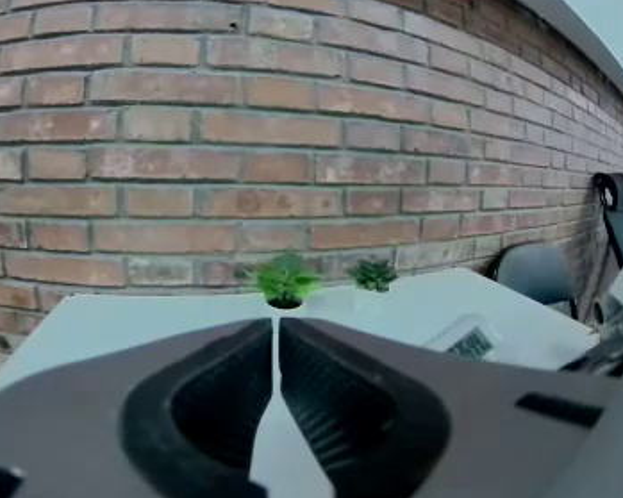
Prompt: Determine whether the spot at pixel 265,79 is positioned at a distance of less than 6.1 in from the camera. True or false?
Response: false

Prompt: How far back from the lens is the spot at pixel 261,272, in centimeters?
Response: ~34.8 cm

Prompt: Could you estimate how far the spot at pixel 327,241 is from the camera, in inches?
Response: ~18.4 in

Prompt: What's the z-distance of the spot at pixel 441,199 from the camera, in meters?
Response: ~0.528 m

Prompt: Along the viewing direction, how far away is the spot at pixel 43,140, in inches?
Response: ~10.3 in

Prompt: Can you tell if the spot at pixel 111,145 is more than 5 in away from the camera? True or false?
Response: true

